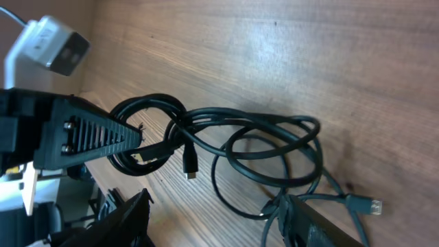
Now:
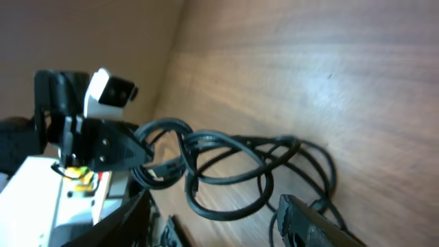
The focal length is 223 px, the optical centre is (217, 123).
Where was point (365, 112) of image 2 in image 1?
[309, 62]
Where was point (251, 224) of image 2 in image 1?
[195, 187]
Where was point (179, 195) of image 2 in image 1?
hidden
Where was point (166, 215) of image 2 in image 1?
[105, 190]
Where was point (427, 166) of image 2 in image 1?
[363, 113]
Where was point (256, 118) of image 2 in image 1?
[198, 74]
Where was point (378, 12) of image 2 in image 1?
out of view
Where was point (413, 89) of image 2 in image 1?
[356, 35]
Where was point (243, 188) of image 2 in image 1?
hidden
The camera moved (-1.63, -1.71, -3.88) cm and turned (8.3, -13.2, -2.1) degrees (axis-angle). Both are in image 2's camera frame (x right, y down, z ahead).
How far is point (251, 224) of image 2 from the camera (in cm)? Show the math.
Same point in image 1: (195, 187)
Lens distortion: small
Without the rotation = (195, 187) rotated by (-8.3, 13.2, 2.1) degrees = (244, 224)
Disparity in x = 244 - 251 = -7 px, too small to triangulate
Depth ≈ 39.7 cm
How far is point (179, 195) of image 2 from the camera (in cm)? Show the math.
Same point in image 1: hidden, so can't triangulate
Depth ≈ 63.2 cm
